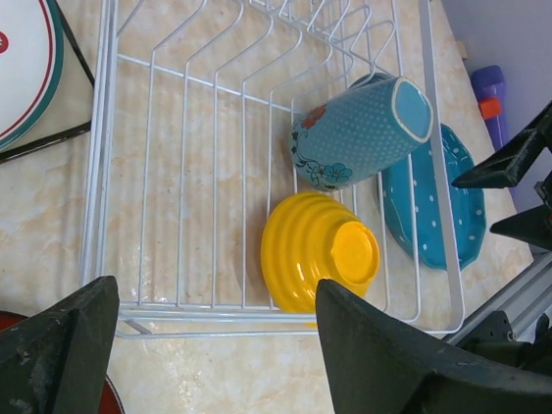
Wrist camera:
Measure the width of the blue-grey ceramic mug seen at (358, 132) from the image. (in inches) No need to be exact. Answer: 3 in or so.
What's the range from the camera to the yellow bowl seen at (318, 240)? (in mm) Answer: 345 mm or so.
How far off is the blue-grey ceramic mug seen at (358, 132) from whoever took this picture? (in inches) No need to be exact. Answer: Around 13 in.
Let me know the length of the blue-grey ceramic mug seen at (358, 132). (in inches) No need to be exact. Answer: It's 5 in long.
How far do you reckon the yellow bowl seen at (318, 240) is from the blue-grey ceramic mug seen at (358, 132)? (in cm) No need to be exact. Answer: 9 cm
